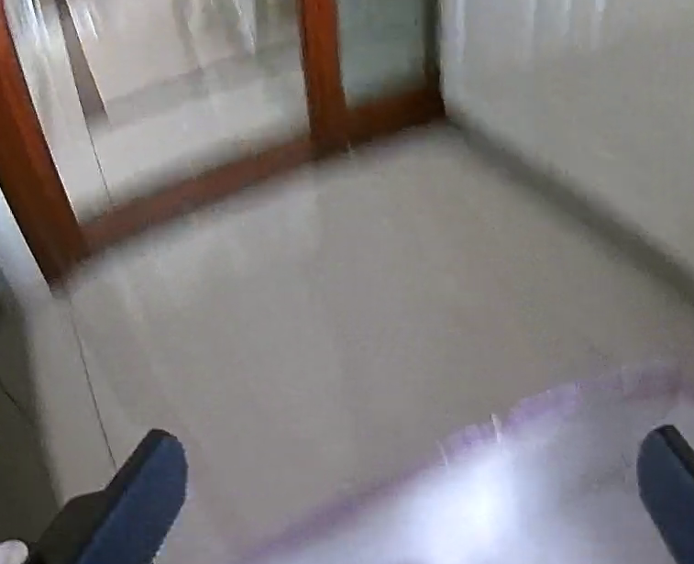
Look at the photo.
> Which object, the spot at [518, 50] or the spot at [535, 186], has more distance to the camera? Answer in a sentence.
Ranking the spot at [518, 50] and the spot at [535, 186] by depth, the farther comes out as the spot at [535, 186].
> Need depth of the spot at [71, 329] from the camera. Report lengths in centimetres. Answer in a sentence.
From the viewpoint of this photo, the spot at [71, 329] is 107.8 centimetres away.
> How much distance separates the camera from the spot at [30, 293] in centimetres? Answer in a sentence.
The spot at [30, 293] has a depth from the camera of 113.5 centimetres.
